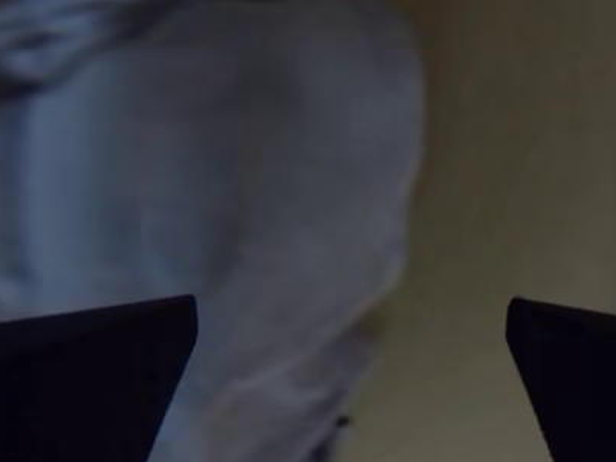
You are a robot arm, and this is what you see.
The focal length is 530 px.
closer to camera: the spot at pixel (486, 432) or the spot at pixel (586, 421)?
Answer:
spot at pixel (586, 421)
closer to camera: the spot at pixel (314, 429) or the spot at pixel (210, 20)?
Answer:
spot at pixel (210, 20)
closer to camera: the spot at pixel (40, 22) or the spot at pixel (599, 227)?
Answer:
spot at pixel (40, 22)
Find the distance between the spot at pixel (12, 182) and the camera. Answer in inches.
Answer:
6.4
